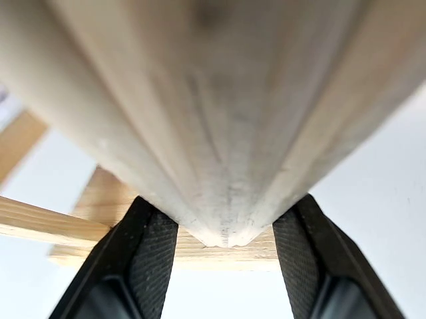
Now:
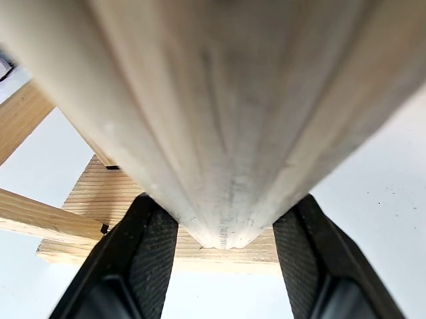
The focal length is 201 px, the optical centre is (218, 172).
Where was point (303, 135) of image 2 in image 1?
moved
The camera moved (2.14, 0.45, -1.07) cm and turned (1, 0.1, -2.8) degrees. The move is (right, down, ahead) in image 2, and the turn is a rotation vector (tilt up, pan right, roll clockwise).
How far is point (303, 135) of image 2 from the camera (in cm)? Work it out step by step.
Same point in image 1: it moved, so can't triangulate
Depth ≈ 4.5 cm
